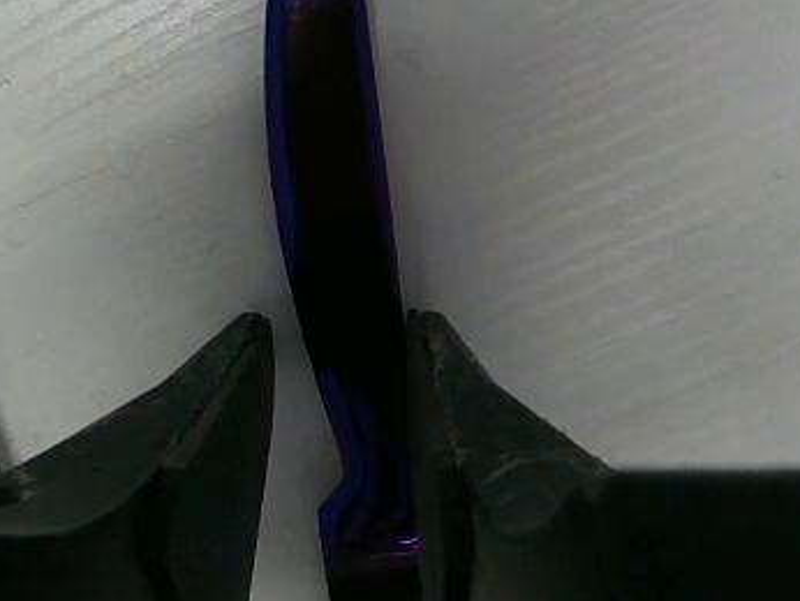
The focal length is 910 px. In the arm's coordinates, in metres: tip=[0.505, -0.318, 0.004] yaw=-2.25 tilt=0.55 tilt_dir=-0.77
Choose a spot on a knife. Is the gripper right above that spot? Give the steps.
Knife: at (329, 179)
Spot straight below the gripper: (338, 330)
Gap right in the image ≈ -0.001 m
Gap up in the image ≈ 0.027 m
Image right, in the arm's axes = (cos(yaw), sin(yaw)) = (cos(-2.25), sin(-2.25)) = (-0.628, -0.778)
Image up, in the arm's axes = (-sin(yaw), cos(yaw)) = (0.778, -0.628)
Move = gap right · image right + gap up · image up = -0.001 · (-0.628, -0.778) + 0.027 · (0.778, -0.628) = (0.022, -0.016) m
New position = tip + move = (0.505, -0.318) + (0.022, -0.016) = (0.527, -0.334) m
Length of the move = √(0.022² + (-0.016)²) = 0.027 m
Lined up (within 0.02 m)? 0.027 ≥ 0.02, so no
